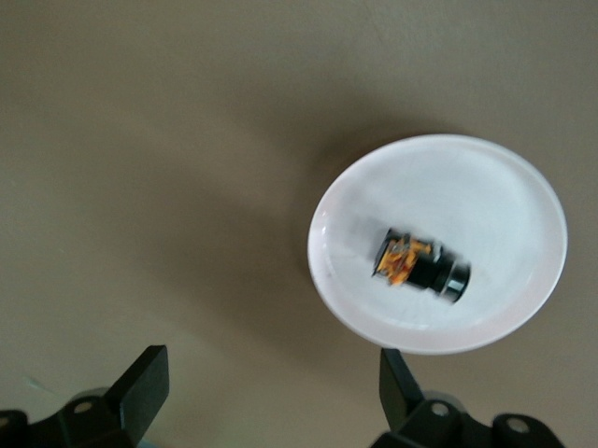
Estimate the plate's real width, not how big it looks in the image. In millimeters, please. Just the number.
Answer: 184
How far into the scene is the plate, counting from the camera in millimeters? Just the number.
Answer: 263
